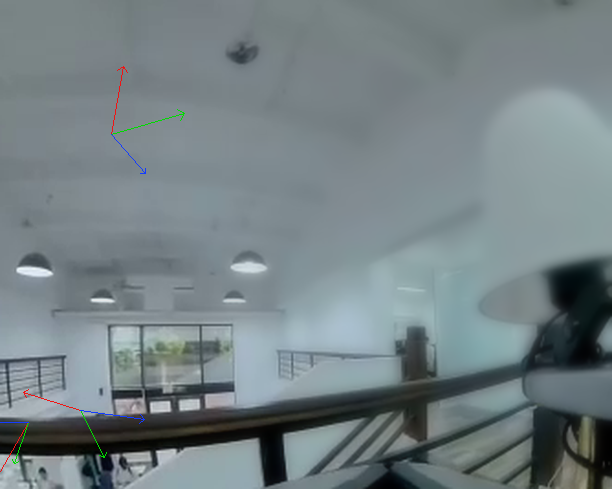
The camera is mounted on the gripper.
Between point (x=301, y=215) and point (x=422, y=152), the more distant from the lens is point (x=301, y=215).
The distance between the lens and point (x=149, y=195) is 16 feet.
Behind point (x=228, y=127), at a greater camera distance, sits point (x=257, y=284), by 11 feet.
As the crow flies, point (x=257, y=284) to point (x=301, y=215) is 8 feet.
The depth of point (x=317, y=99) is 11 feet.
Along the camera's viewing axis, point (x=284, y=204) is 17 feet out.
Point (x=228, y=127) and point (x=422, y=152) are 8 feet apart.
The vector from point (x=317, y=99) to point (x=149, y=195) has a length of 10 feet.
